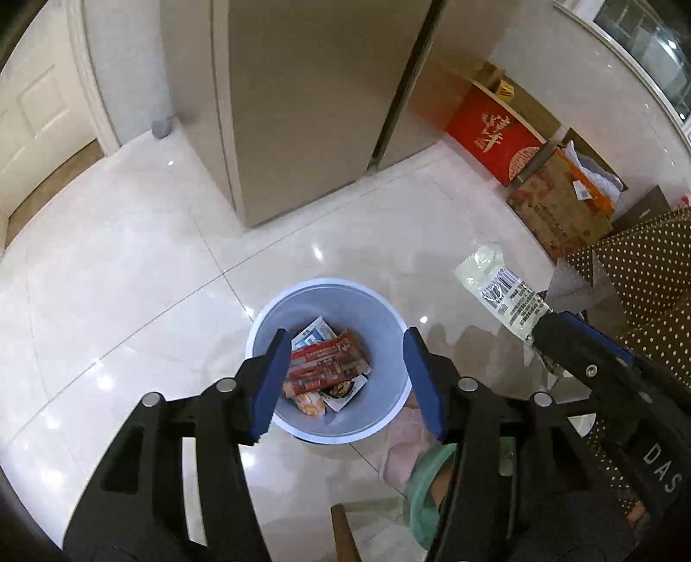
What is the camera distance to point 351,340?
0.524 m

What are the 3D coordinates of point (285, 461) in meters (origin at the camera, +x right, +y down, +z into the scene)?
(-0.139, 0.428, 0.462)

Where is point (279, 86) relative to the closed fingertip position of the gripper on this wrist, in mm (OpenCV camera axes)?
(-112, -329, 221)

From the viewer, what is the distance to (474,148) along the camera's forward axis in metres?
1.055

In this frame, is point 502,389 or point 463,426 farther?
point 502,389

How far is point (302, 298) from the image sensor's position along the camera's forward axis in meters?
0.419

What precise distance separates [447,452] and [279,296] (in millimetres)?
448

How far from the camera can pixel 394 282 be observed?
707 mm

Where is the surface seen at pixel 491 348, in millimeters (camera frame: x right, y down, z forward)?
(427, 240, 686)

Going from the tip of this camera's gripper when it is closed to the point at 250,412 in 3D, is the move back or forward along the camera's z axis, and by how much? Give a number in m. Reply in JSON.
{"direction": "back", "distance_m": 0.060}

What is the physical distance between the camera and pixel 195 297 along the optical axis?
22.43 inches

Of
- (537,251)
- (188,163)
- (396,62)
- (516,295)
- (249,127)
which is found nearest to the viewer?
(516,295)

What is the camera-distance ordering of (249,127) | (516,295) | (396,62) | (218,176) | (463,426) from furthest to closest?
(218,176), (396,62), (249,127), (516,295), (463,426)

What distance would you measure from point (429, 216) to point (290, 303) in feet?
1.963

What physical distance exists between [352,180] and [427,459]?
2.649 ft

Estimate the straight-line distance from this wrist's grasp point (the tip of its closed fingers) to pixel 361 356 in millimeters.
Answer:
412

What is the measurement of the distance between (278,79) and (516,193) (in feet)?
3.350

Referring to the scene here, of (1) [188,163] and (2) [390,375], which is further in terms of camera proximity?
(1) [188,163]

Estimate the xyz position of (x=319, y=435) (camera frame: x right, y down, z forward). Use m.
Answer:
(-0.039, 0.227, 0.308)

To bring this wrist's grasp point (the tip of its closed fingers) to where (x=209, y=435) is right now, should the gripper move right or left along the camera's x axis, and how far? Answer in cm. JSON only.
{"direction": "left", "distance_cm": 3.8}

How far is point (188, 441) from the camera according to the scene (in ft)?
1.394

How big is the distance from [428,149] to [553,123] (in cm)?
64.7

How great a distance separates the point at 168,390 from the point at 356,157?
2.537ft

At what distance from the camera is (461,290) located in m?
0.747

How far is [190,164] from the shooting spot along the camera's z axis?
2.370ft

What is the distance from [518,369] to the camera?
672 mm

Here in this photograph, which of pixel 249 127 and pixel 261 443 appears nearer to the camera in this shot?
pixel 249 127
